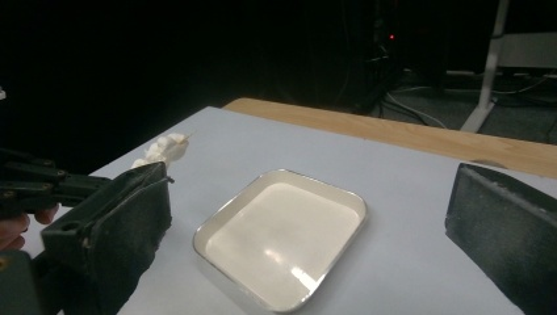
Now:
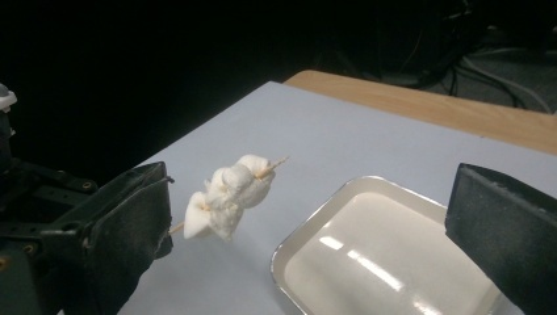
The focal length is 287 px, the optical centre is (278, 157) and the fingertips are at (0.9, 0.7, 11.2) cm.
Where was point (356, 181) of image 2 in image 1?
[268, 174]
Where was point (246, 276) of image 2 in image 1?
[174, 246]
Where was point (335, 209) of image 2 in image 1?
[251, 196]
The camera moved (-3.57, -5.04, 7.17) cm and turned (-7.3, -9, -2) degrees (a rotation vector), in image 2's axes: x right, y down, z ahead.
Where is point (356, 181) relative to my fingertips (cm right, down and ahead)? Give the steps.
Match in image 1: (268, 174)
Lens distortion: small
Without the rotation = (268, 174) rotated by (7.3, 9, 2) degrees = (313, 138)
Disparity in x = 313 - 356 = -43 px
Pixels from centre = 313 - 278 = 35 px
Depth = (focal length × move right - pixels from centre × move ahead) / disparity = (287 × (-3.57) - 35 × 7.17) / (-43) = (-1024.59 - 250.95) / (-43) = -1275.54 / (-43) = 29.7 cm
Right of the camera = (x - centre x) × depth / focal length = (356 - 278) × 29.7 / 287 = 8.1 cm
Down from the camera = (y - centre y) × depth / focal length = (181 - 157) × 29.7 / 287 = 2.5 cm
From the fingertips = (right, down, depth) - fingertips = (8.1, 2.5, 29.7) - (0.9, 0.7, 11.2) = (7.2, 1.8, 18.5) cm
Would closing now pinch that exact spot? no
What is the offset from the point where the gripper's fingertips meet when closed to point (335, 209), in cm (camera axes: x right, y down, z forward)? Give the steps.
Match in image 1: (251, 196)
Lens distortion: small
Without the rotation = (251, 196) rotated by (7.3, 9, 2) degrees = (296, 159)
Disparity in y = 159 - 209 = -50 px
Pixels from centre = 159 - 157 = 2 px
Depth = (focal length × move down - pixels from centre × move ahead) / disparity = (287 × (-5.04) - 2 × 7.17) / (-50) = (-1446.48 - 14.34) / (-50) = -1460.82 / (-50) = 29.2 cm
Right of the camera = (x - centre x) × depth / focal length = (335 - 278) × 29.2 / 287 = 5.8 cm
Down from the camera = (y - centre y) × depth / focal length = (209 - 157) × 29.2 / 287 = 5.3 cm
From the fingertips = (right, down, depth) - fingertips = (5.8, 5.3, 29.2) - (0.9, 0.7, 11.2) = (4.9, 4.6, 18.0) cm
Would closing now pinch that exact spot? no
